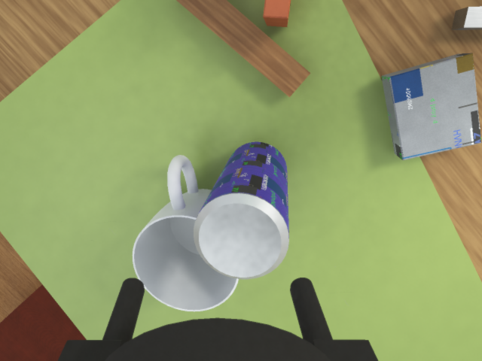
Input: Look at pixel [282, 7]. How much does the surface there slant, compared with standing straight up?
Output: 90°.
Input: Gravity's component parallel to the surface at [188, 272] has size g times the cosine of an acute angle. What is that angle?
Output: 6°.
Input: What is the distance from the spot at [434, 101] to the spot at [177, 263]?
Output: 25.1 cm.
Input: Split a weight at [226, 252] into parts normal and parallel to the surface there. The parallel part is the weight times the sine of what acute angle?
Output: 0°.
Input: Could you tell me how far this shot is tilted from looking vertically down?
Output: 20°.
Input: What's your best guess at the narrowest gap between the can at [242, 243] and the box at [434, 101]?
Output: 8.6 cm.
